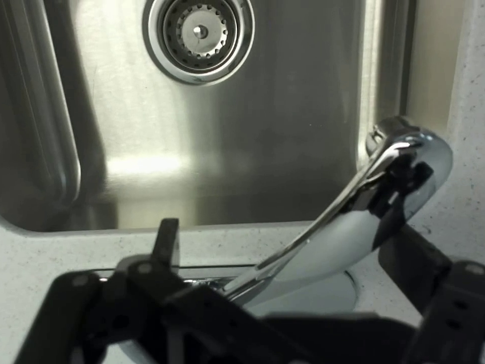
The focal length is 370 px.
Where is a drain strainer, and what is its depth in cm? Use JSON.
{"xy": [200, 29], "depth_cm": 41.8}
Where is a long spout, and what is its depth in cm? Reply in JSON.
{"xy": [395, 183], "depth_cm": 14.6}
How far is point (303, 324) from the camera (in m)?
0.093
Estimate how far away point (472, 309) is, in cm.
8.9
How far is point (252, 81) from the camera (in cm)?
42.3
